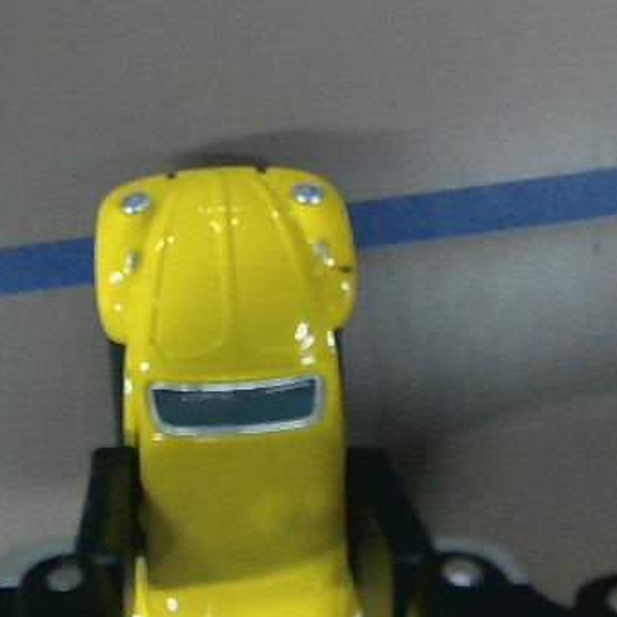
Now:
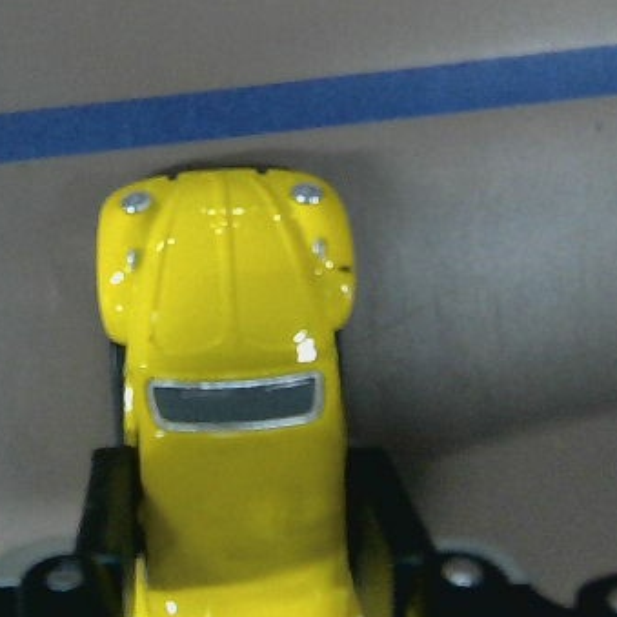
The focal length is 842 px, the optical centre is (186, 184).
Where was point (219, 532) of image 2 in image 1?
moved
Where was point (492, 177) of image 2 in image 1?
[496, 295]
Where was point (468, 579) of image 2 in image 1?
on the gripper
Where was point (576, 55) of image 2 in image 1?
[573, 178]
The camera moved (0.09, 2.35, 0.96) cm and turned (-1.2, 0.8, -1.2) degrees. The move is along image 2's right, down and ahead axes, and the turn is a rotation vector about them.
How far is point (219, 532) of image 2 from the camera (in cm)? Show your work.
Same point in image 1: it moved, so can't triangulate
Estimated depth ≈ 14.0 cm
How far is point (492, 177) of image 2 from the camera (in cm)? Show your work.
Same point in image 1: (496, 295)
Lens distortion: small
Corrected for the turn = (496, 295) rotated by (1.2, -0.8, 1.2) degrees = (480, 283)
Parallax in y = 283 - 177 = 106 px
Pixels from centre = 283 - 184 = 99 px
Depth = (focal length * move down - pixels from centre * move ahead) / parallax = (842 * 2.35 - 99 * 0.96) / 106 = (1978.7 - 95.04) / 106 = 1883.66 / 106 = 17.8 cm
